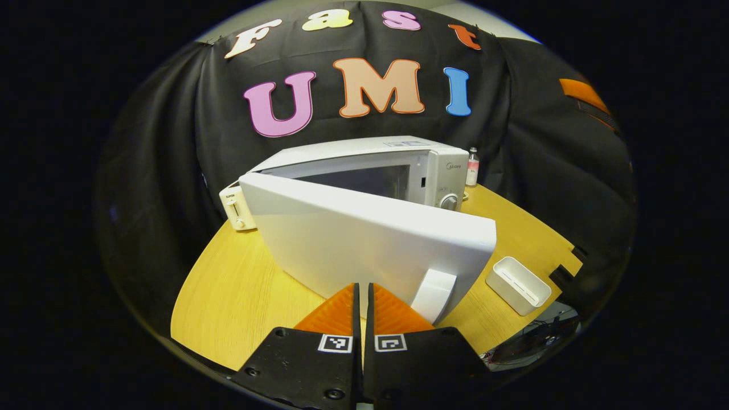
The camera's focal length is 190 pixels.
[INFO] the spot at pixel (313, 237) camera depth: 7 inches
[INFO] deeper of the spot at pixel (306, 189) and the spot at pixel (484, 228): the spot at pixel (306, 189)
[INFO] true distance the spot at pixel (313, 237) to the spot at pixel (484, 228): 6 inches
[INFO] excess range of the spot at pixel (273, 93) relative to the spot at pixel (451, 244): 15 inches
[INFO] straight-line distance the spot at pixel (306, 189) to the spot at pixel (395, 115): 25 inches
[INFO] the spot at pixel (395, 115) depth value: 24 inches
